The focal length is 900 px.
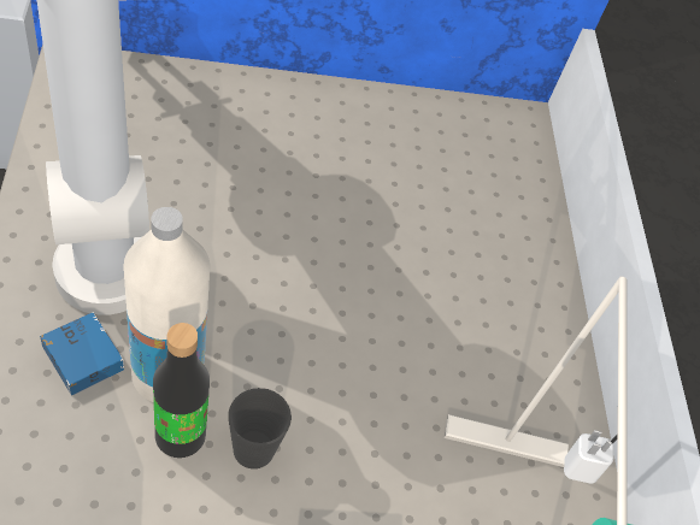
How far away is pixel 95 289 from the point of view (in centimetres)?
113.4

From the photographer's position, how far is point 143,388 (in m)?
1.08

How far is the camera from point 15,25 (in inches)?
67.74

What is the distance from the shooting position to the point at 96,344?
1.10 m

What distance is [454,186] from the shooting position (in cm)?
138.5

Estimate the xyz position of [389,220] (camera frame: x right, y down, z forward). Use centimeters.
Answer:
(5.9, -6.1, 132.3)

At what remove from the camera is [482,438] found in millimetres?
1124

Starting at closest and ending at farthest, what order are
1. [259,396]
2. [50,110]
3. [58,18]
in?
[58,18] → [259,396] → [50,110]

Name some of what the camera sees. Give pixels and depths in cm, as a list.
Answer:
- bottle [163, 293]: 90.6 cm
- box [82, 353]: 108.8 cm

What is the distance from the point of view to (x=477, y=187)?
139.2 centimetres

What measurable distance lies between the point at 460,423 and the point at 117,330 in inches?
17.79

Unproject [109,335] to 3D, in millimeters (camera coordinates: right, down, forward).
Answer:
(-305, 92, 1139)

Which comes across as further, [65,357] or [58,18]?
[65,357]

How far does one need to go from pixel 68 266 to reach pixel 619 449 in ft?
2.39

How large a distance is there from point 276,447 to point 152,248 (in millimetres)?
284

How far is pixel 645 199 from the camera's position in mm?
2330

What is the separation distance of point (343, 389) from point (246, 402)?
0.518 ft
